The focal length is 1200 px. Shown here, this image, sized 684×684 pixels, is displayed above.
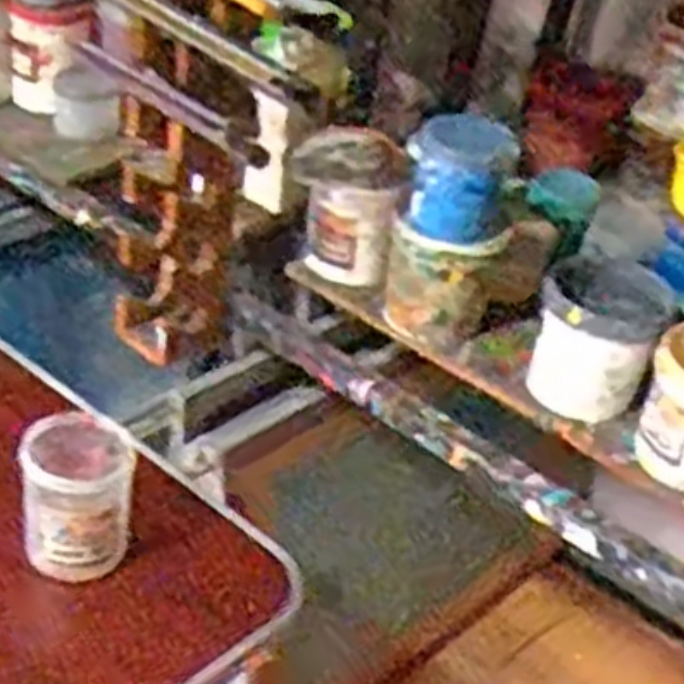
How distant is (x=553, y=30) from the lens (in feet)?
5.348

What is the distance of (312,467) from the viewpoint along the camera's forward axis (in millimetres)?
1398

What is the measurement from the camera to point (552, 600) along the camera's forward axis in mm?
1810

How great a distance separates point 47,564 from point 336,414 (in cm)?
43.8

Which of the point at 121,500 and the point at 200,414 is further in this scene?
the point at 200,414

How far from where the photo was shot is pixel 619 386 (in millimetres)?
1215

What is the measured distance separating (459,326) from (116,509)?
17.43 inches

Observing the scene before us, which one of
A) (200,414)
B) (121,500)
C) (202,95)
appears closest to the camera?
(121,500)

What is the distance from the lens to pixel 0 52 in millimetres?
1501

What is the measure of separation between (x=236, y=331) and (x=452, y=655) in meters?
0.770

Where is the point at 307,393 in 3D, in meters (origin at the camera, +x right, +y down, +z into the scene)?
(-0.040, 0.059, 1.361)

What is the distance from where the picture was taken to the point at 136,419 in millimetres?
1369

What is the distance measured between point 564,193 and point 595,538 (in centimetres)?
44.2

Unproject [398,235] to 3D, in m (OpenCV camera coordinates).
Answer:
(0.056, -0.107, 1.235)

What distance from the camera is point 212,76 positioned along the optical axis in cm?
121.4

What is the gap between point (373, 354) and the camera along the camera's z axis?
147.8cm

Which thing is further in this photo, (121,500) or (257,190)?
(257,190)

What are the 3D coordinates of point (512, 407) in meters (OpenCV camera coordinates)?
(0.180, 0.071, 1.289)

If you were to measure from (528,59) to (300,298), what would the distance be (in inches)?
17.89

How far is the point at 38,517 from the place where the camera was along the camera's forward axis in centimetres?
100.9

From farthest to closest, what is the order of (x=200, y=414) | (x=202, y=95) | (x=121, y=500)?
1. (x=200, y=414)
2. (x=202, y=95)
3. (x=121, y=500)

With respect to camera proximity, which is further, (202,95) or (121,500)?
(202,95)

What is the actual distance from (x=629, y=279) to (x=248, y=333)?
0.407 metres
